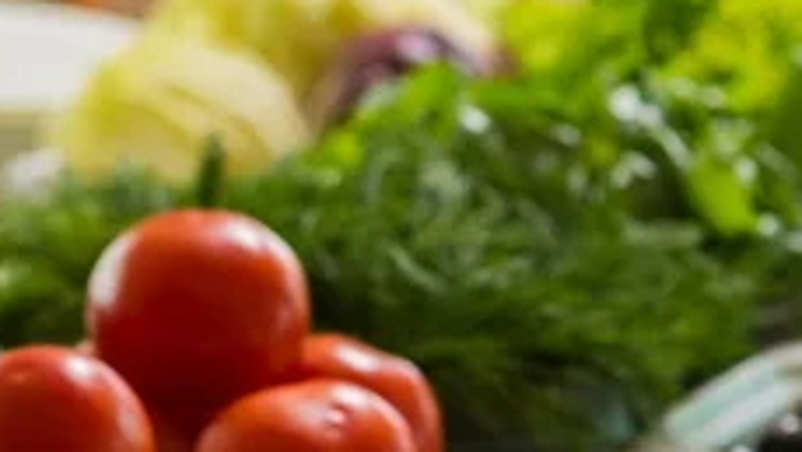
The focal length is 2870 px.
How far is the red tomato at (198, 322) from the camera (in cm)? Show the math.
Opposite edges: (84, 316), (312, 315)
True size ≈ 17.6 cm
Size in pixels = sqrt((312 - 84)^2 + (316 - 315)^2) = 228 px
Depth = focal length * true size / size in pixels = 2870 * 17.6 / 228 = 221.5 cm
